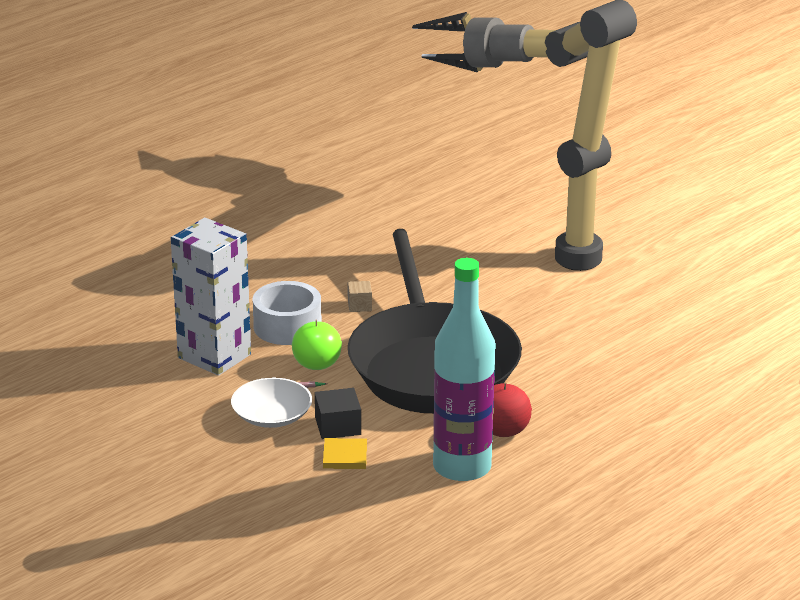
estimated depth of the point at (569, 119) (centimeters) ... 361
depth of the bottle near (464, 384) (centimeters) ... 264
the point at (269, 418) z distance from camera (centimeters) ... 283
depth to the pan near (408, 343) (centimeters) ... 299
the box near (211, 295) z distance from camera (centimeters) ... 286
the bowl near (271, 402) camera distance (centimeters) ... 286
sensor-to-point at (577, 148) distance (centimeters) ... 307
